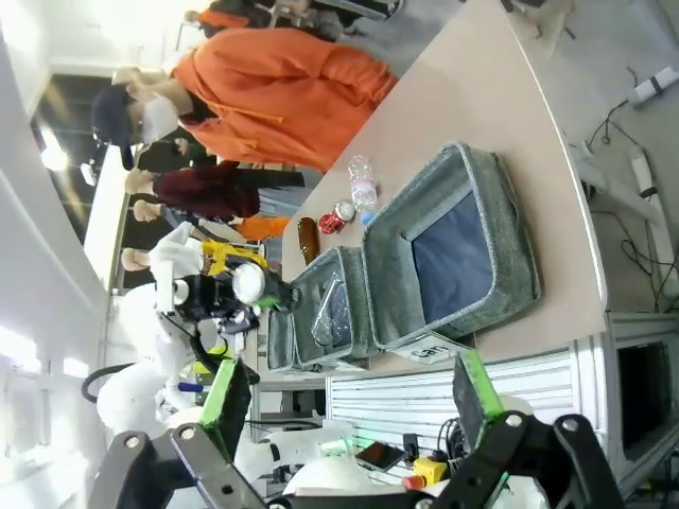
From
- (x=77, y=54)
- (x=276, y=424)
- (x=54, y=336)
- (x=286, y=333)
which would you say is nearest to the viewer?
(x=286, y=333)

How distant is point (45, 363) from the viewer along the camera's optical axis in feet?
8.79

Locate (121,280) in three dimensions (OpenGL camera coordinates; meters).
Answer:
(-3.458, -0.292, -5.382)

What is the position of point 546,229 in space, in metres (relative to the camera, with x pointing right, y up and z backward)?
(0.251, 0.039, -0.420)

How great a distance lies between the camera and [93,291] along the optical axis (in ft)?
14.63

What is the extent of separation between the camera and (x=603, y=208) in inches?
42.01

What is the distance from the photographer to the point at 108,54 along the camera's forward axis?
3.63 metres

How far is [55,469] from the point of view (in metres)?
2.47

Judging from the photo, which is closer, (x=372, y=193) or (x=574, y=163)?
(x=574, y=163)

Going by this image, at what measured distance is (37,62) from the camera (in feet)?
9.87

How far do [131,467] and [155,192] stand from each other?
244.1cm

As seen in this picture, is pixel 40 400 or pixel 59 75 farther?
pixel 59 75

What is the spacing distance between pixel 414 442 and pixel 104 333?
5655 millimetres

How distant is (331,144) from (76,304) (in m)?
4.13

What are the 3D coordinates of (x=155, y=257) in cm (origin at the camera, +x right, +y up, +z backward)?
(-131.3, 3.5, -251.0)

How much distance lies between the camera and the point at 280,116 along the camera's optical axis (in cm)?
95.2

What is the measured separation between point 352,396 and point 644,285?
981 millimetres

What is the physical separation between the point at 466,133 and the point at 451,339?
1.057 ft

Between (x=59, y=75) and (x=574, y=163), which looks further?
(x=59, y=75)

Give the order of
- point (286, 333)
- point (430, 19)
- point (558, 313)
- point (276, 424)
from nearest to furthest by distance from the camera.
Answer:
point (558, 313) → point (286, 333) → point (430, 19) → point (276, 424)

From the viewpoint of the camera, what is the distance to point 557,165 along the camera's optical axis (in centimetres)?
40.6

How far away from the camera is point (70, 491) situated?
268.6cm

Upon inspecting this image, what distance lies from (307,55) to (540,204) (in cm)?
71.3
